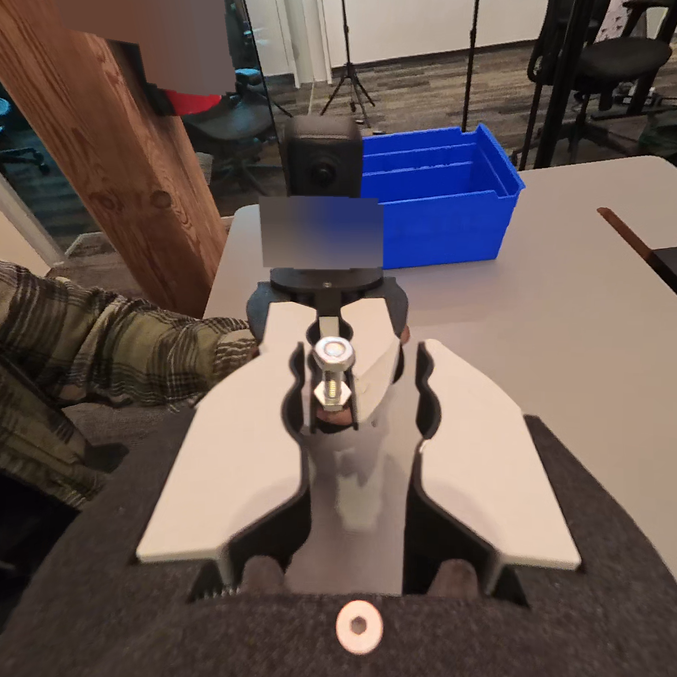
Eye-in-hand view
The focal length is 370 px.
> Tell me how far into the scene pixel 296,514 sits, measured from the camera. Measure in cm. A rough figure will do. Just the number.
7
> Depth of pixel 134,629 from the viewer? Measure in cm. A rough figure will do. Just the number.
5
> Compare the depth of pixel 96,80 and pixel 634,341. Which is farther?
pixel 96,80
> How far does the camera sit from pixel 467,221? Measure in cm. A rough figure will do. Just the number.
46
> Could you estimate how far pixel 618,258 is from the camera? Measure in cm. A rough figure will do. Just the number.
47
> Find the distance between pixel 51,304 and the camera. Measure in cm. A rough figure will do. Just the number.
38
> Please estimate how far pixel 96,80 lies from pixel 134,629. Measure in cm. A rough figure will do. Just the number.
76
